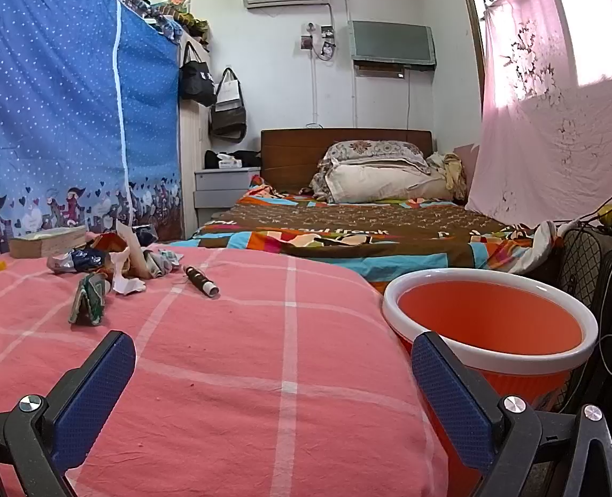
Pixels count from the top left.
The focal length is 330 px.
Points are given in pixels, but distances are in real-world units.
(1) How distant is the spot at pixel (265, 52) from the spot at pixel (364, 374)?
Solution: 2.88m.
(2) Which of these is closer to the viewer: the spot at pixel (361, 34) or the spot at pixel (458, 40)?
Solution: The spot at pixel (458, 40).
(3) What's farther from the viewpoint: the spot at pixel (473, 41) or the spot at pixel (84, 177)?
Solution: The spot at pixel (473, 41).
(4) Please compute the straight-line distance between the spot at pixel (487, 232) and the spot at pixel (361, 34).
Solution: 2.11m.
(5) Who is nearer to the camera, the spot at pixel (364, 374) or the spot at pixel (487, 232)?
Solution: The spot at pixel (364, 374).
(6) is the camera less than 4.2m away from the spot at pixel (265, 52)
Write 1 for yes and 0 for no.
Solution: 1
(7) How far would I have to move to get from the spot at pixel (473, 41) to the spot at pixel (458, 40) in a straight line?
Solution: 0.25m.
